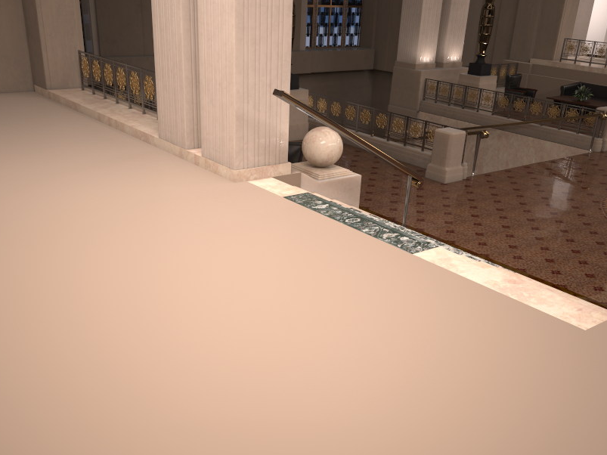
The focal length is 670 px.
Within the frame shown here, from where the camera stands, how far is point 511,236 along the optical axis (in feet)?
29.2

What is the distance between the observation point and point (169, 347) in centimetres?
388

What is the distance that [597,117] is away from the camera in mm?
13637

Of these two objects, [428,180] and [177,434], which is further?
[428,180]

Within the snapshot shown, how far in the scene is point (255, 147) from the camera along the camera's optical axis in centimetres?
727

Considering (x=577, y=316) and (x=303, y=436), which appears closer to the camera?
(x=303, y=436)

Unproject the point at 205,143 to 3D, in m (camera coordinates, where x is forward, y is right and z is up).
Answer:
(7.58, -1.09, 0.92)

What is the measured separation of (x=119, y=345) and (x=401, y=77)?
15144 mm

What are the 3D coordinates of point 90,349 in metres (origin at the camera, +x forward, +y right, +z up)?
(3.82, -1.24, -0.71)

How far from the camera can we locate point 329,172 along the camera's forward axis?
8179 mm

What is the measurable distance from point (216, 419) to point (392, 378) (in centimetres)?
104

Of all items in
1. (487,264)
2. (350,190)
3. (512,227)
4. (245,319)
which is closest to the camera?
(245,319)

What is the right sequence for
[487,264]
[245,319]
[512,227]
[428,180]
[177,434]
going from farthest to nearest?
[428,180]
[512,227]
[487,264]
[245,319]
[177,434]

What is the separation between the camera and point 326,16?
967 inches

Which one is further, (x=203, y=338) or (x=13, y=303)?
(x=13, y=303)

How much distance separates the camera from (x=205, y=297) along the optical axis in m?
4.54

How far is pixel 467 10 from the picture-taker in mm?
18120

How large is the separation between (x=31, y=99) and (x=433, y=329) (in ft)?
30.2

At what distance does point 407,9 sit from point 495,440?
15790 millimetres

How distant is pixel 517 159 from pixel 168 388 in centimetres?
1344

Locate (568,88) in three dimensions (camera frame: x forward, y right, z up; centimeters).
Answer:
(1849, 709, 366)

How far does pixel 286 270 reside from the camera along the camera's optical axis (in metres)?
5.04

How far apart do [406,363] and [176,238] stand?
2.52 m
